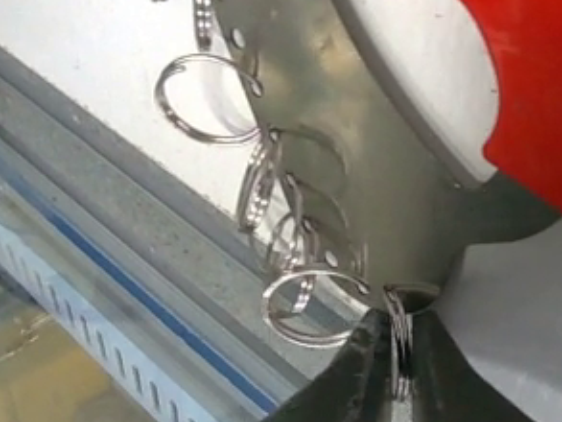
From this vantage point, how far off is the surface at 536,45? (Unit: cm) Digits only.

10

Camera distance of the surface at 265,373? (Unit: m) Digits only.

0.21

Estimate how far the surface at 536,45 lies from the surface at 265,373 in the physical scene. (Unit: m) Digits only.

0.14

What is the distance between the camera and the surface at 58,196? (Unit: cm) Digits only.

27

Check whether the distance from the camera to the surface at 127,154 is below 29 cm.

yes

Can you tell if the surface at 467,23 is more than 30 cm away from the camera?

no

